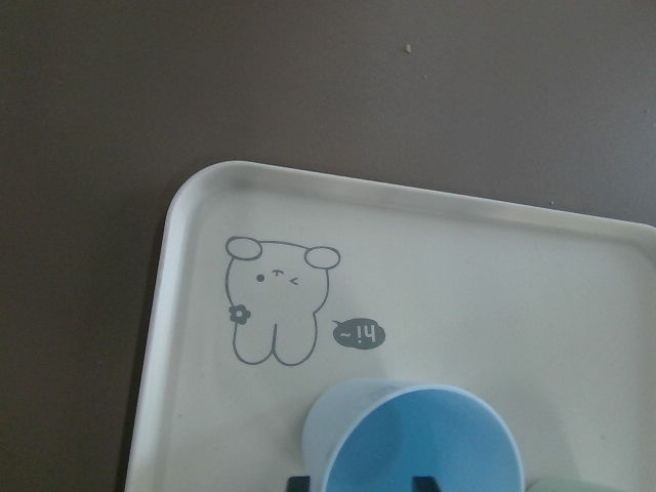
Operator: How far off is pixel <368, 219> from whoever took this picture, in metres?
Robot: About 0.263m
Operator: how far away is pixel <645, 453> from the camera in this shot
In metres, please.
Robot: About 0.282m
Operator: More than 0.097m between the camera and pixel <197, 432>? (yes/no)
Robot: Yes
